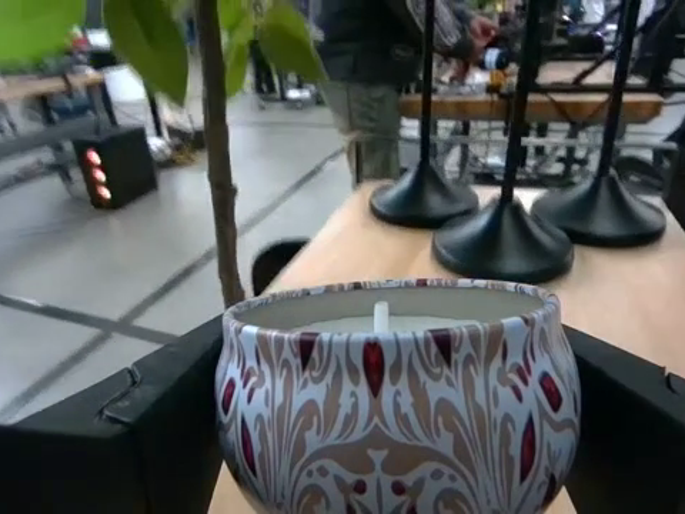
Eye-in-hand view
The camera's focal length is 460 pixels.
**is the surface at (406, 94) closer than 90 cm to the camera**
No.

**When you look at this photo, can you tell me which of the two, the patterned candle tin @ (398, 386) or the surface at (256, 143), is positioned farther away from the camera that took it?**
The surface at (256, 143).

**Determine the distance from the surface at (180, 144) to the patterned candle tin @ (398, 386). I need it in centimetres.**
436.3 cm.

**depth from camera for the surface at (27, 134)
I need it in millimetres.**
3070 mm.

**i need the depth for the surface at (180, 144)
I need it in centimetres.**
405.7 cm.

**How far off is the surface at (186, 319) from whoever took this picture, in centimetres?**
204.1 cm.

